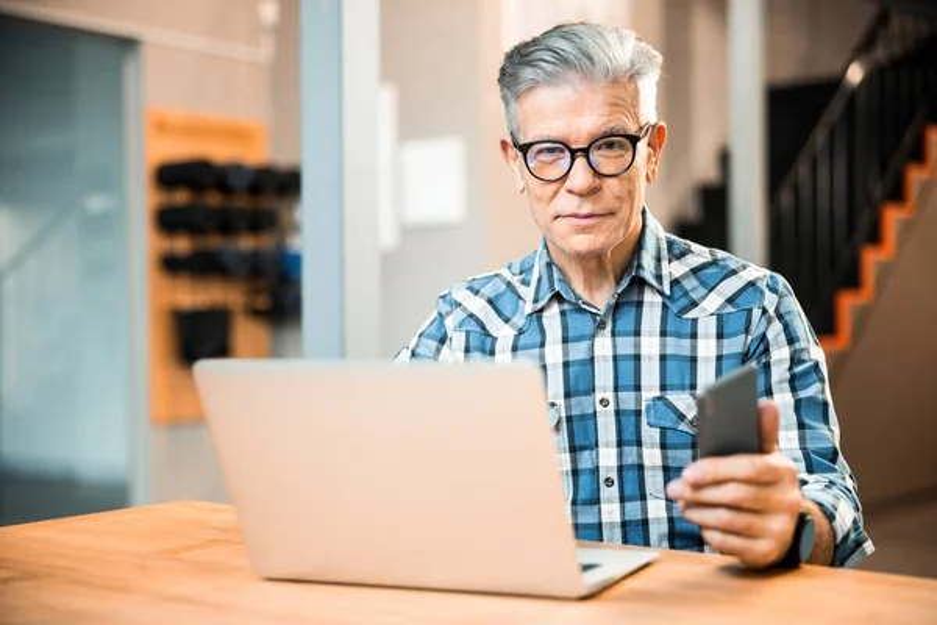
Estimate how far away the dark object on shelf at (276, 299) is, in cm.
615.6
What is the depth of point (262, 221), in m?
6.113
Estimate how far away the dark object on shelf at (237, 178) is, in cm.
591.0
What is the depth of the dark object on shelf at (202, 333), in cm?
577.7
